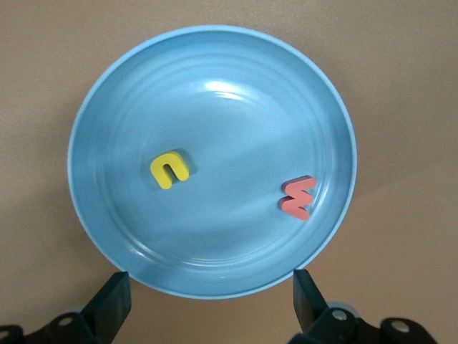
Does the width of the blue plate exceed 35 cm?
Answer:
No.
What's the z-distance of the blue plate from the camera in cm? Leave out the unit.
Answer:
19.4
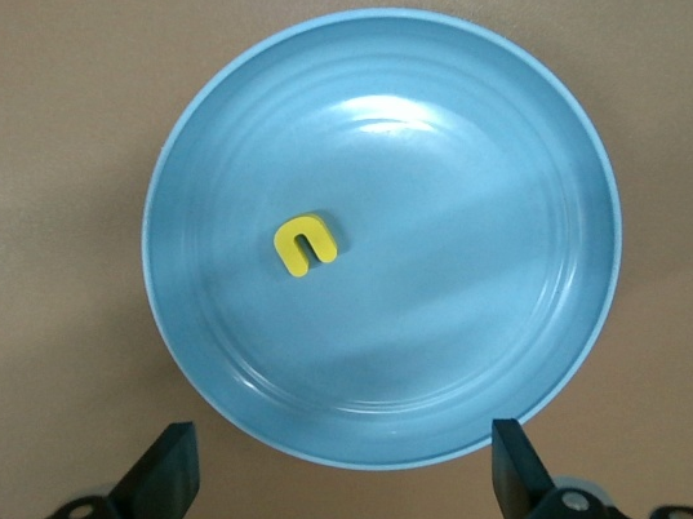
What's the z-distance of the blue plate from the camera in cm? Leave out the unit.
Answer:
21.8
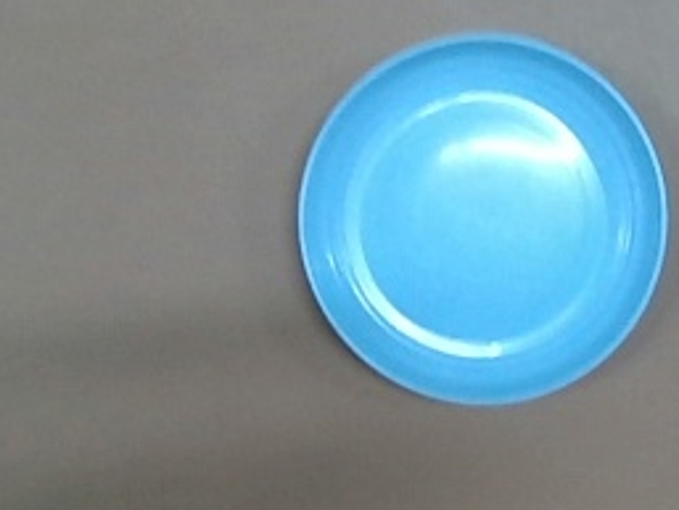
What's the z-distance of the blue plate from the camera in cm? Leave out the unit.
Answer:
56.6
